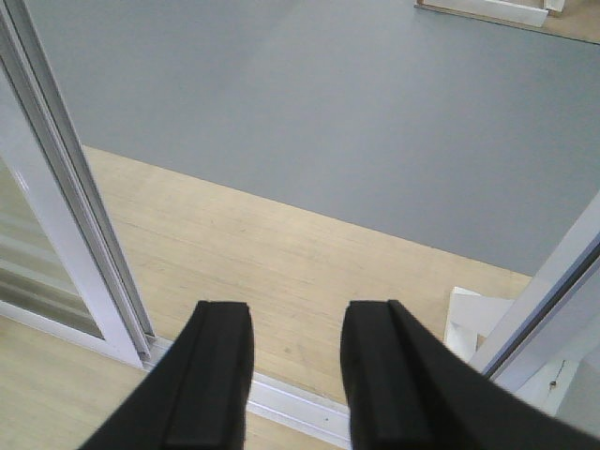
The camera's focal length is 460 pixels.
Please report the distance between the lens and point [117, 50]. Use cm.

Estimated at 201.6cm.

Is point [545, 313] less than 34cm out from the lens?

no

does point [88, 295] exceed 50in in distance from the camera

no

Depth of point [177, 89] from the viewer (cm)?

About 185.2cm from the camera.

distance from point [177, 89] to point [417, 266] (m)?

1.164m

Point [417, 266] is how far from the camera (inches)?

51.1in, roughly.

